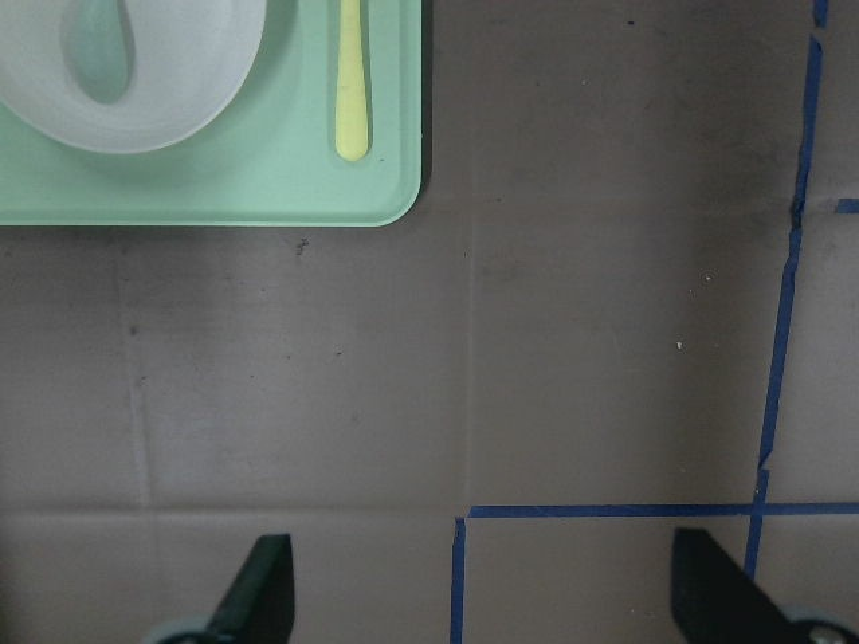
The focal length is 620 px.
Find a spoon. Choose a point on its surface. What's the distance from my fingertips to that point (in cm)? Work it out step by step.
Where the fingertips would meet: pixel (478, 546), depth ≈ 16.0 cm
Spoon: pixel (97, 30), depth ≈ 40.1 cm
Ahead = object depth - fingertip depth = 40.1 - 16.0 = 24.1 cm
Right of the fingertips ≈ -22.8 cm
Down from the fingertips ≈ -24.6 cm
Distance = √(ahead² + right² + down²) = √(24.1² + (-22.8)² + (-24.6)²) = 41.3 cm
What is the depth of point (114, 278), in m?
0.44
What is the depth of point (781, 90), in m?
0.42
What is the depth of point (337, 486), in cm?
47.6
